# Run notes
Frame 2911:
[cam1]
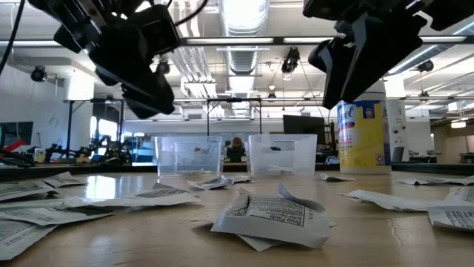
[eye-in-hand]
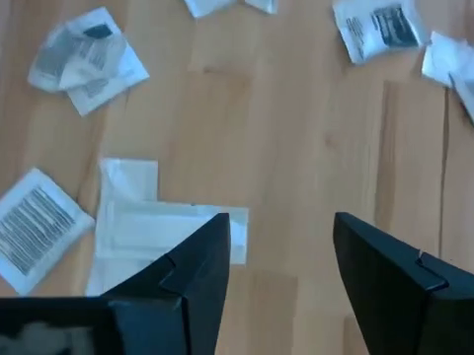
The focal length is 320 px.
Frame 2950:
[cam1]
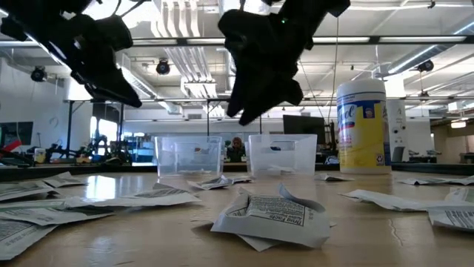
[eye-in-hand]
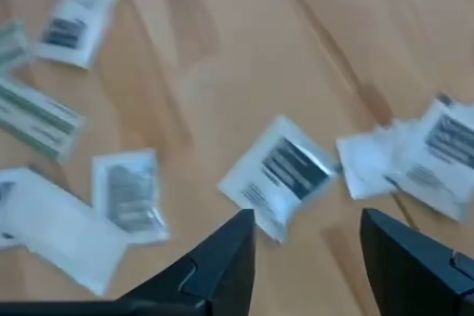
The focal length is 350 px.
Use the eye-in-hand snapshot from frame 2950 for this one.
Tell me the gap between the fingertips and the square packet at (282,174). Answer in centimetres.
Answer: 9.2 cm
